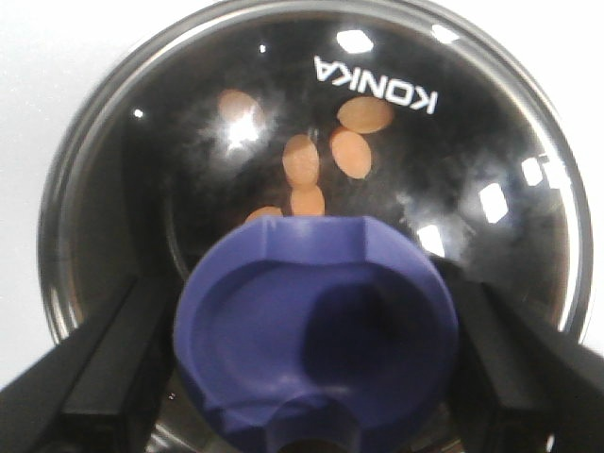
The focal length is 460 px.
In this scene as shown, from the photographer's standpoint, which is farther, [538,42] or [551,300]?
[538,42]

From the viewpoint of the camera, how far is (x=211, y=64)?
15.5cm

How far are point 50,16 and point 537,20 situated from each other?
230mm

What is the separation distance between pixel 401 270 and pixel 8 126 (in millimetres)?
229

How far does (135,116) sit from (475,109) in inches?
4.19

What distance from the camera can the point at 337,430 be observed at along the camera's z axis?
0.293ft

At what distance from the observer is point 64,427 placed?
0.068m

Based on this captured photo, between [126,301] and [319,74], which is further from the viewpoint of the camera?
[319,74]

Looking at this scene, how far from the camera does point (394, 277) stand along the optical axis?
0.085m

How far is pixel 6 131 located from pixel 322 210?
17.4cm

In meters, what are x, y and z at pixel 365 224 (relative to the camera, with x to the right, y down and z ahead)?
(0.012, 0.003, 0.086)

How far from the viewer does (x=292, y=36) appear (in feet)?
0.494

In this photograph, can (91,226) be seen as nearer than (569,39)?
Yes

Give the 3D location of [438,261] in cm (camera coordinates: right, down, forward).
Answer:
(5.0, 2.1, 17.3)

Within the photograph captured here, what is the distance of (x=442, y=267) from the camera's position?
0.173 m

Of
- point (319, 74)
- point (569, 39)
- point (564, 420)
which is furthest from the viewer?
point (569, 39)

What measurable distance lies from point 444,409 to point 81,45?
0.223 m

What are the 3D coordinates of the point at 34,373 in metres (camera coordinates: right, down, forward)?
(-0.041, 0.026, 0.071)

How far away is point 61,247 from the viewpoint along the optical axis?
0.143 meters

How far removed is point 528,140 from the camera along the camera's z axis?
0.453ft

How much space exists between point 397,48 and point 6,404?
0.424ft

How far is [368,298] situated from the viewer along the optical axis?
0.089 m

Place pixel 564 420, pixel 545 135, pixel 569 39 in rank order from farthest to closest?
pixel 569 39
pixel 545 135
pixel 564 420
